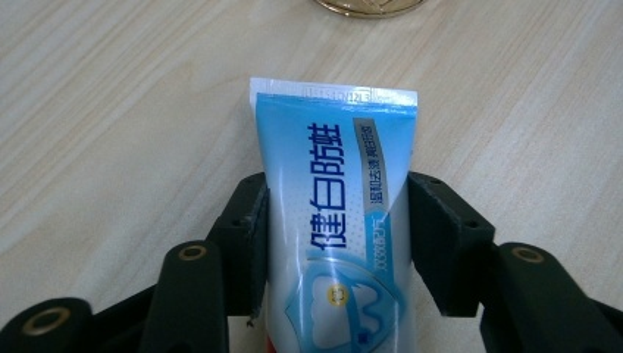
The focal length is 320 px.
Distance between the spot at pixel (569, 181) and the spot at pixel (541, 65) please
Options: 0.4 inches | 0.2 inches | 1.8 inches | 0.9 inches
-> 1.8 inches
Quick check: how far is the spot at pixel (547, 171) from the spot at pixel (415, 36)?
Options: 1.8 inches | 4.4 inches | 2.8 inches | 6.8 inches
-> 2.8 inches
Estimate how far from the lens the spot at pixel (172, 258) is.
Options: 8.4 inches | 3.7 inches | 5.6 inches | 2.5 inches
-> 2.5 inches
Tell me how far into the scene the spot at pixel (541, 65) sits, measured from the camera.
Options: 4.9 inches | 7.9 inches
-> 4.9 inches
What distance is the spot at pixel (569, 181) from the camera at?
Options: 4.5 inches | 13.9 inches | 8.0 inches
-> 4.5 inches
